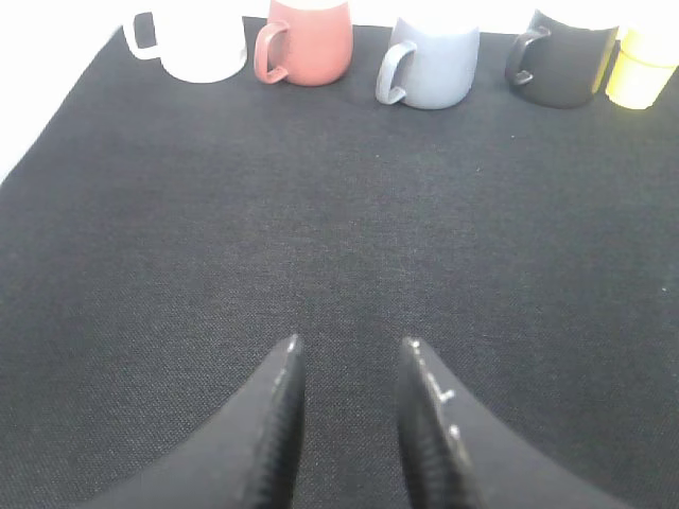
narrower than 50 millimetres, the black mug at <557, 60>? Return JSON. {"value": false}
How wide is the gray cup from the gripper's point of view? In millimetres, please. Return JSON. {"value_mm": 89}
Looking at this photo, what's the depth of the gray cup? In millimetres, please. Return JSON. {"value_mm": 491}
